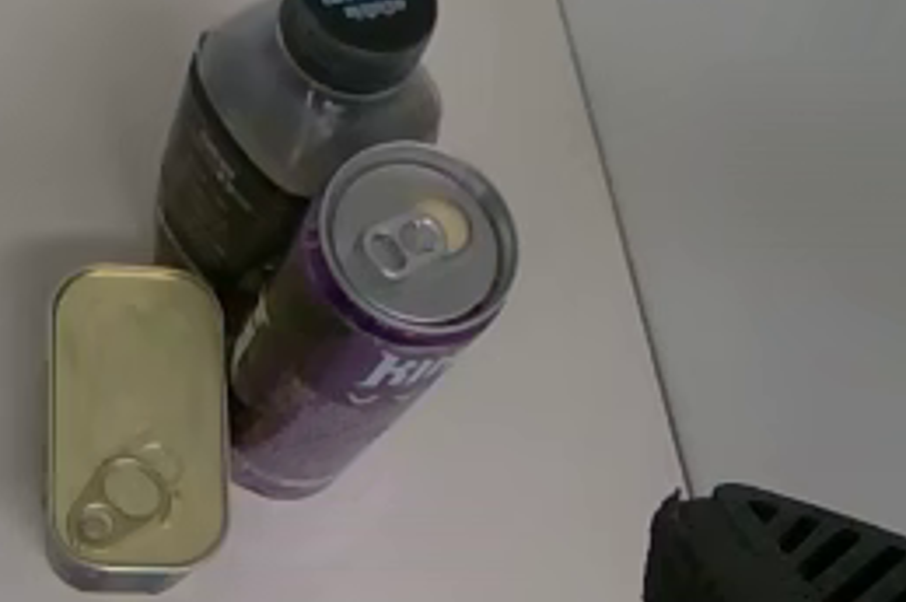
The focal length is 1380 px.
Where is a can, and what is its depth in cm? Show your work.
Location: (397, 271)
Opposite edges: (289, 259), (422, 393)
Apparent size = √((422 − 289)² + (393 − 259)²) = 189 px
Real size ≈ 5.2 cm
Depth = focal length × real size ÷ apparent size = 1380 × 5.2 ÷ 189 = 38.0 cm
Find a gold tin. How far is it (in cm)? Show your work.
Location: (141, 393)
Opposite edges: (136, 267), (136, 589)
Apparent size = 589 − 267 = 322 px
Real size ≈ 10.3 cm
Depth = focal length × real size ÷ apparent size = 1380 × 10.3 ÷ 322 = 44.1 cm
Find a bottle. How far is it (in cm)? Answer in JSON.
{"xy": [313, 78], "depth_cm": 36.9}
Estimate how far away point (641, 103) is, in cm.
53.9
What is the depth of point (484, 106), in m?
0.560
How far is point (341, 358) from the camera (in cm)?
36.8
